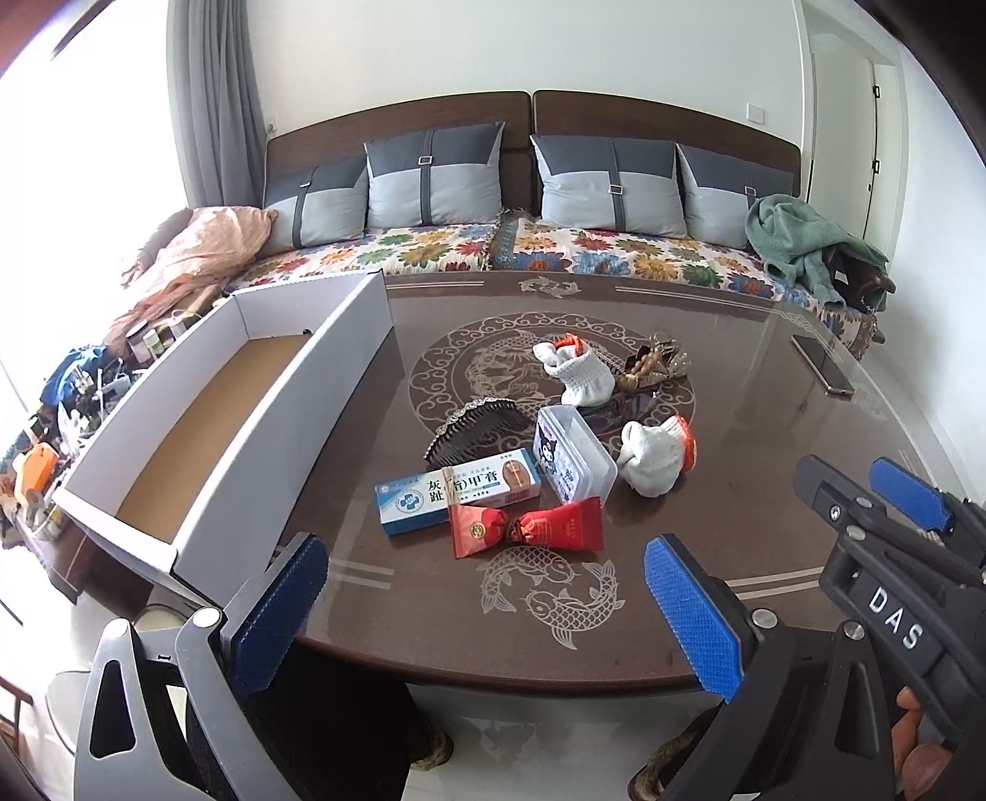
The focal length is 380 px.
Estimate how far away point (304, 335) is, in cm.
59.7
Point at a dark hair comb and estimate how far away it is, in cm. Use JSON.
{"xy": [475, 426], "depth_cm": 39.4}
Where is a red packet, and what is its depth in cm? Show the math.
Position in the image: (524, 527)
Edges: (514, 524), (602, 524)
Size in the image = 602 - 514 = 88 px
Physical size ≈ 7.1 cm
Depth = focal length * physical size / size in the image = 380 * 7.1 / 88 = 30.7 cm
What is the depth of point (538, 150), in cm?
118.1
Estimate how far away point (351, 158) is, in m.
1.281
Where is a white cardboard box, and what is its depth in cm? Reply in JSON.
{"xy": [204, 426], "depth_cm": 44.3}
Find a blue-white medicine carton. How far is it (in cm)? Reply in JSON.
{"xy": [463, 495], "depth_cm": 31.7}
